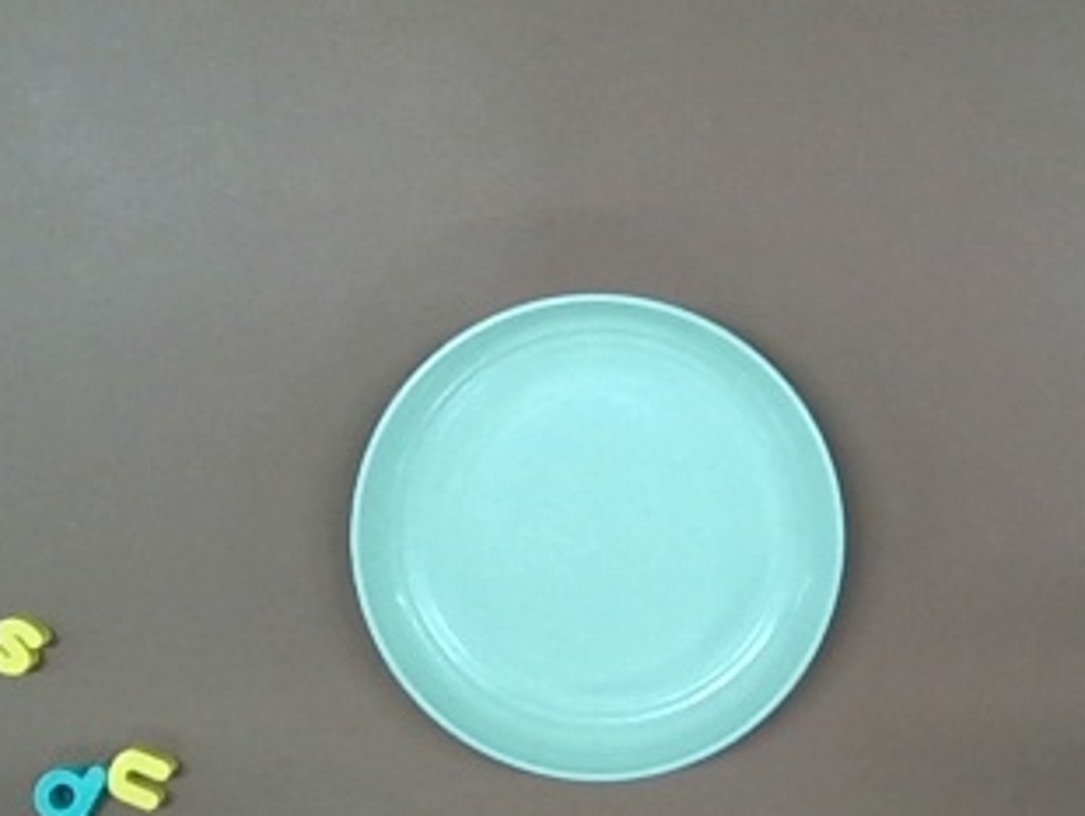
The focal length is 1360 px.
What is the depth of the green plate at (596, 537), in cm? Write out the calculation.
Actual span: about 20.0 cm
Edges: (351, 539), (845, 539)
Span in pixels = 845 - 351 = 494 px
Distance = focal length * actual span / span in pixels = 1360 * 20.0 / 494 = 55.1 cm
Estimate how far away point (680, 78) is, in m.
0.554
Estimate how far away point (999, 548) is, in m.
0.575
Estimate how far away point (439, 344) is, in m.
0.563
